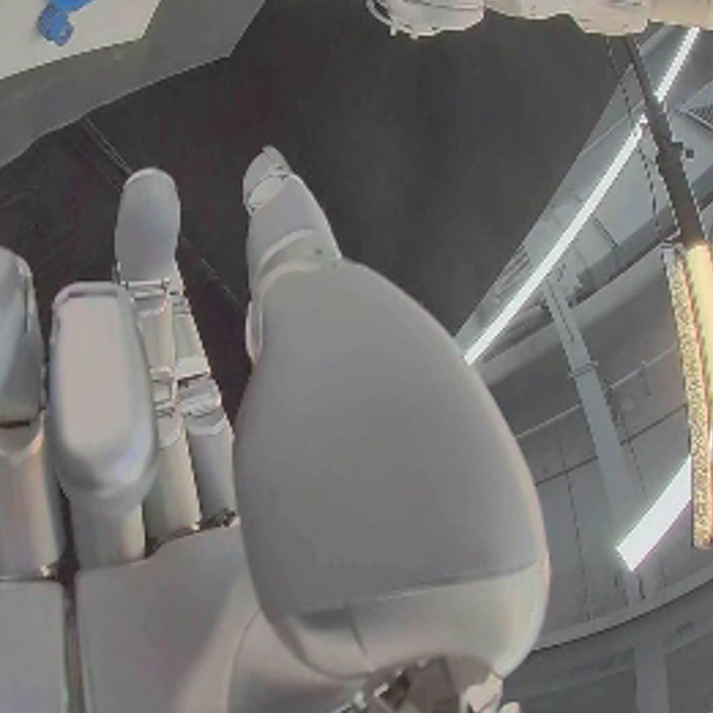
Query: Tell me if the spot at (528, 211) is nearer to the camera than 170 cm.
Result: Yes.
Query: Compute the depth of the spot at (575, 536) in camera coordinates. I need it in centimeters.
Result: Roughly 236.8 cm.
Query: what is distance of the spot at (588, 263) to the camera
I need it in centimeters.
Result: Roughly 310.4 cm.
